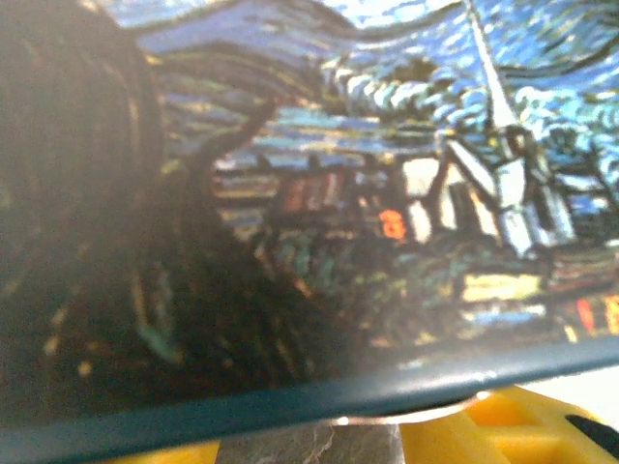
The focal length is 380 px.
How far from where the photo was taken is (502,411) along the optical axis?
0.070 m

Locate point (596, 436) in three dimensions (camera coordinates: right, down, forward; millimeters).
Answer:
(45, 31, 58)

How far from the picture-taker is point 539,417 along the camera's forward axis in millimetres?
63

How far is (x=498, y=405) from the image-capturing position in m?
0.070

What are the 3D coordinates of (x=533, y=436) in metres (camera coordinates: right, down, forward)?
(0.035, 0.031, 0.058)

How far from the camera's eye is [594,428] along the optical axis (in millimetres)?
60

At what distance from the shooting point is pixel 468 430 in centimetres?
5.9

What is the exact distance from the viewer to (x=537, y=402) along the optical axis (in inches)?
2.64

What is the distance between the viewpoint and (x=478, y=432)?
5.8cm

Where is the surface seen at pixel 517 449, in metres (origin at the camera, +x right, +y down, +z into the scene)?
(0.033, 0.033, 0.058)

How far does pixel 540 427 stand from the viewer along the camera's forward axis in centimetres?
6.0

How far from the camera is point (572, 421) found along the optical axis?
61 millimetres
